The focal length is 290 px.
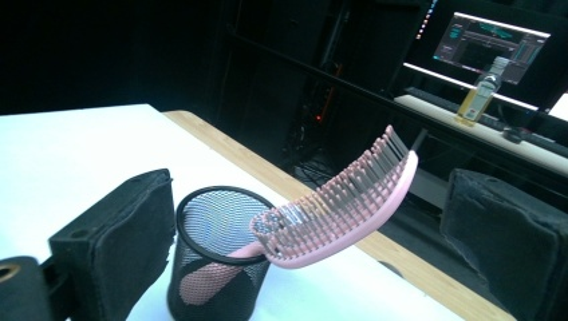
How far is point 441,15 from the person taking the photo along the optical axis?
1319 millimetres

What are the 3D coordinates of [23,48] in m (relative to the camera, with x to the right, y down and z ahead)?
(-0.833, -0.359, 0.929)

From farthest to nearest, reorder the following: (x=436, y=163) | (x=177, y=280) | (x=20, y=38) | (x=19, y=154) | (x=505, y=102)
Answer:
(x=436, y=163)
(x=505, y=102)
(x=20, y=38)
(x=19, y=154)
(x=177, y=280)

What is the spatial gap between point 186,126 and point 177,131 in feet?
0.238

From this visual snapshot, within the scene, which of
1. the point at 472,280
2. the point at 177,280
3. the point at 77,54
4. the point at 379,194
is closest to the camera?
the point at 379,194

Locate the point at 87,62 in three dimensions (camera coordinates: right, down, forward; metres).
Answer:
(-0.736, -0.371, 1.088)

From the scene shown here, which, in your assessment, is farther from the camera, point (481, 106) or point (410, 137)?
point (410, 137)

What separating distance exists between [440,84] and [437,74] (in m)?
0.139

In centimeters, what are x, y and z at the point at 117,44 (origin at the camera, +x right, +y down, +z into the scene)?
(-65.2, -45.5, 113.6)

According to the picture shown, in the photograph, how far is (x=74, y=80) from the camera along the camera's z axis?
3.560 ft

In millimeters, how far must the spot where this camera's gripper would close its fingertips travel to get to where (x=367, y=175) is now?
72

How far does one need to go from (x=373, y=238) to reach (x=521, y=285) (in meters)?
0.422

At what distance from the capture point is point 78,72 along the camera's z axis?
1.082 metres

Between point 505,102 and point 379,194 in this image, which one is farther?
point 505,102

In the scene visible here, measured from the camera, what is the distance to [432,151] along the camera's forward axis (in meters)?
1.662

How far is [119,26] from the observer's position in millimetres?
1111

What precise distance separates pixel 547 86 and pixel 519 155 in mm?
559

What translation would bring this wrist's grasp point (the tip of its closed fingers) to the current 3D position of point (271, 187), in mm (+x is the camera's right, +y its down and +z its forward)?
(-30, 41, 397)

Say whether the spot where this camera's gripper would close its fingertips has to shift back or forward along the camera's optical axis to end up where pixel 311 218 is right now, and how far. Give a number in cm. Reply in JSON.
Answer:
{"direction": "forward", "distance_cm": 7.3}

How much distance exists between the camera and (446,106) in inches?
50.17

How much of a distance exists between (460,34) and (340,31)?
2.500 ft

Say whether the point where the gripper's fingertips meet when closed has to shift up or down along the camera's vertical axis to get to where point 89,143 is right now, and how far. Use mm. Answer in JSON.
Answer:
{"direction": "up", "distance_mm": 32}

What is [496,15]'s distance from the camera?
4.007 feet

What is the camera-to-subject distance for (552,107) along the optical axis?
3.940 feet

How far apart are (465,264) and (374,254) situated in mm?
1506

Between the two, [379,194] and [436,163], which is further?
[436,163]

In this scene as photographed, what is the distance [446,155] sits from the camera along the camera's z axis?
5.377ft
